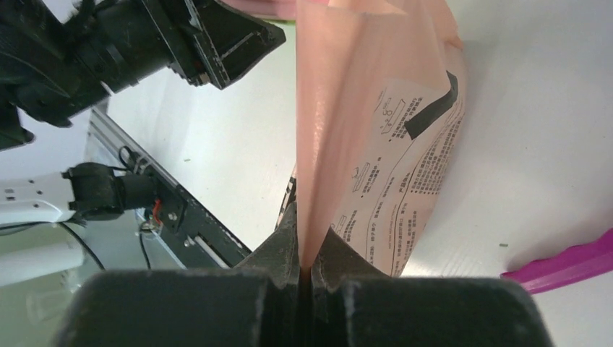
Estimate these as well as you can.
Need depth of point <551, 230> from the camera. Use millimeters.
253 mm
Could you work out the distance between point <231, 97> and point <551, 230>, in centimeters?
40.7 cm
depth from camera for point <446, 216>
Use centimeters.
29.9 cm
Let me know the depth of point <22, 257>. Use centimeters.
70.6 cm
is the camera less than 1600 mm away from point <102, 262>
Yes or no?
Yes
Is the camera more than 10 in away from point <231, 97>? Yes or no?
Yes
